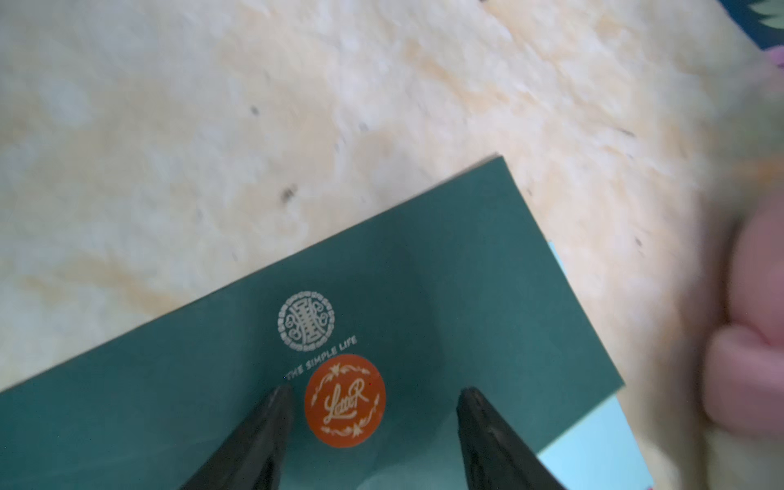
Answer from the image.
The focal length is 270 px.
For a 1cm opening, is the round orange seal sticker located at x=346, y=401 narrow enough?
Answer:
no
Compute the depth of the round orange seal sticker located at x=346, y=401 in camera coordinates. [centimetres]
Answer:
approximately 9.4cm
What's the 3D distance the dark green envelope located at x=382, y=297 to the round orange seal sticker located at x=346, y=401, in centimetres?
Answer:
approximately 3.6cm
